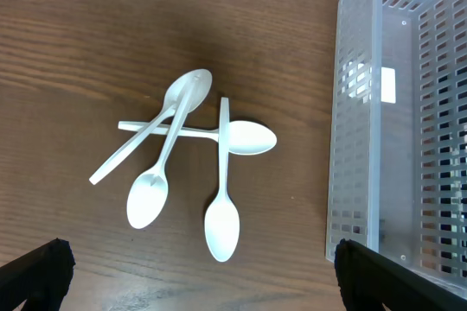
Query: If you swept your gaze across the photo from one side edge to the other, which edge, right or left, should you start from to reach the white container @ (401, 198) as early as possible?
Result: right
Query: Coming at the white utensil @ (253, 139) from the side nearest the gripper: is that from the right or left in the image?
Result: left
